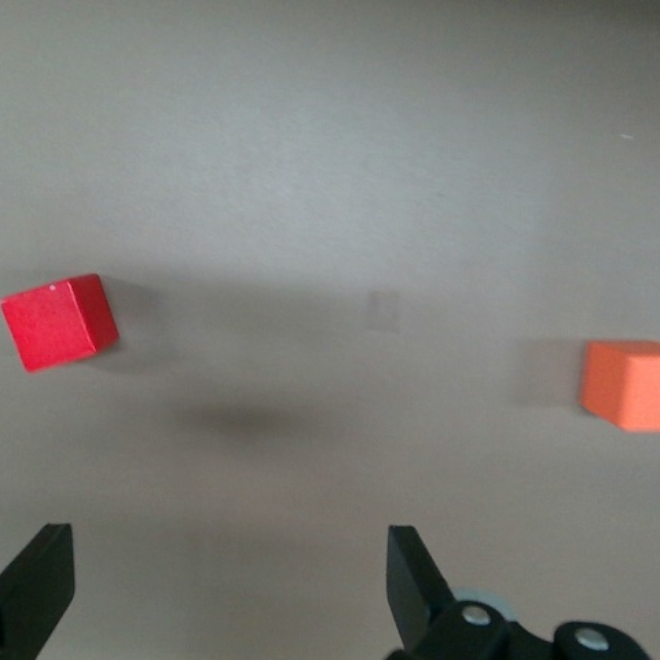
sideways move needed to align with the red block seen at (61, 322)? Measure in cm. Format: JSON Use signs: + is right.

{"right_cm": -11.7}

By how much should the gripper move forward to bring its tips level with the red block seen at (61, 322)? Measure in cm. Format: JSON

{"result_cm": 17.3}

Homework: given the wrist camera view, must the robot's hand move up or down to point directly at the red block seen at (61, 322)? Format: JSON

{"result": "up"}

